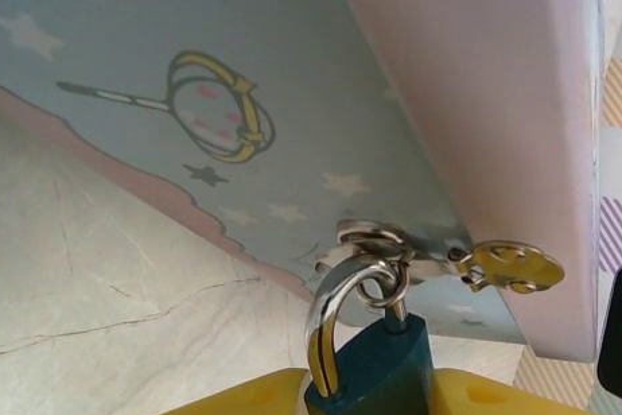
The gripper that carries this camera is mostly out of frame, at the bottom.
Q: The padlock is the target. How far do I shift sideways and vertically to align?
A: 0.1cm left, 0.7cm up
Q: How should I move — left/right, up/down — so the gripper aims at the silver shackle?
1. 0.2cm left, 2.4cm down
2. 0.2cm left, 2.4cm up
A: 2. 0.2cm left, 2.4cm up
